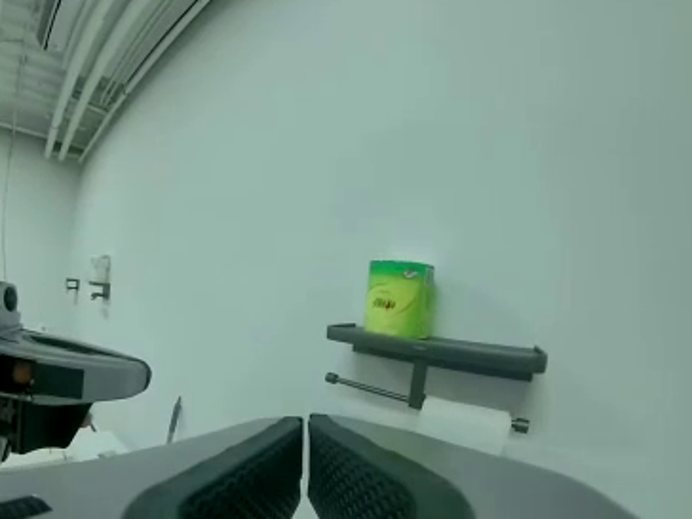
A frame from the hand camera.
Input: From this photo, how wide is the green pack at (398, 297) in centimeters?
Output: I'd estimate 9.4 cm.
Input: Estimate the camera's range to the green pack at (398, 297). [centimeters]
Output: 36.2 cm from the camera.
Input: What's the straight distance from the old roll at (464, 426) over to the shelf at (436, 350) in centimeters?
Output: It's about 9.6 cm.
Input: In this picture, how far from the camera is the shelf at (436, 350) in centimeters?
Output: Looks like 31.8 cm.
